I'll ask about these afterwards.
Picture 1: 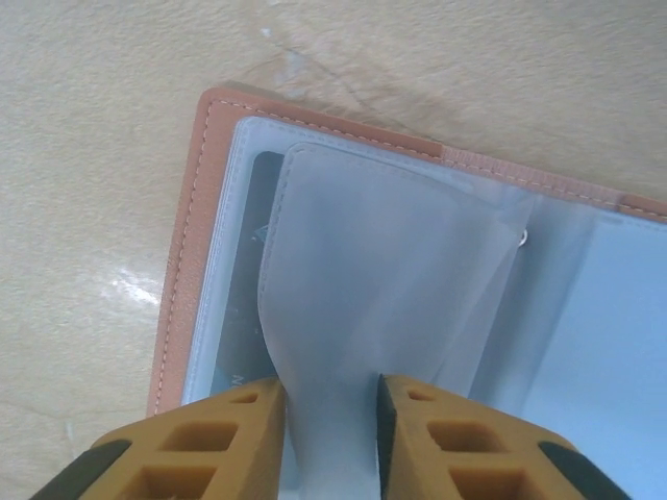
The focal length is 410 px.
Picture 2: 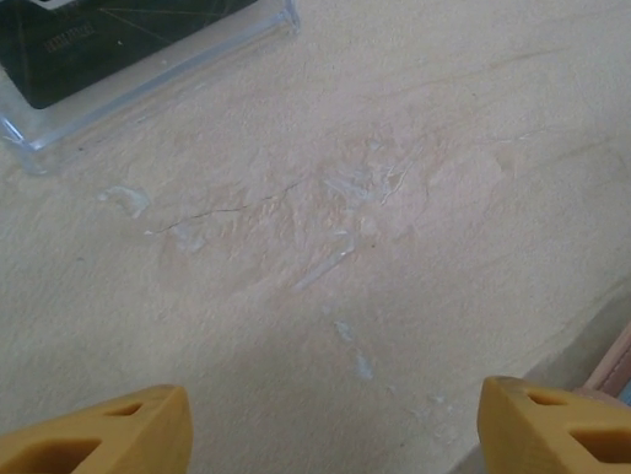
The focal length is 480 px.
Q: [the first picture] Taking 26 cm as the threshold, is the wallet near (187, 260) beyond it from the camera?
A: no
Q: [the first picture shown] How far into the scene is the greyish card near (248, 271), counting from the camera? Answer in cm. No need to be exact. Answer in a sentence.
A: Looking through the camera, the greyish card near (248, 271) is about 11 cm away.
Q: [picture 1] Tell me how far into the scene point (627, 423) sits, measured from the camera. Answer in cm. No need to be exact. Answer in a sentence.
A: Along the camera's viewing axis, point (627, 423) is 11 cm out.
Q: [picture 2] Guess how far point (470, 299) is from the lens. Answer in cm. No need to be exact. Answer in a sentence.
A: The distance between the lens and point (470, 299) is 15 cm.
